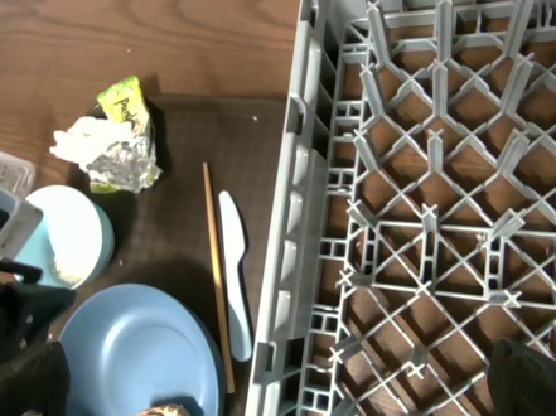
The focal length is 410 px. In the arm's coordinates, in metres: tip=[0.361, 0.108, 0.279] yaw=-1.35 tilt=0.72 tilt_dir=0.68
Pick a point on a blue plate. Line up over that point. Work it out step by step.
Blue plate: at (140, 351)
Where the gripper would land: (397, 328)
Error right in the picture: about -0.268 m
Error up in the picture: about -0.031 m
Picture right, in the arm's axes = (cos(yaw), sin(yaw)) = (cos(-1.35), sin(-1.35)) = (0.219, -0.976)
Picture up, in the arm's axes = (-sin(yaw), cos(yaw)) = (0.976, 0.219)
Move = error right * picture right + error up * picture up = -0.268 * (0.219, -0.976) + (-0.031) * (0.976, 0.219) = (-0.089, 0.255) m
New position = tip + move = (0.361, 0.108) + (-0.089, 0.255) = (0.272, 0.363) m
Length of the move = sqrt((-0.089)^2 + 0.255^2) = 0.270 m
Lined up to begin with (within 0.02 m)? 0.270 >= 0.02, so no
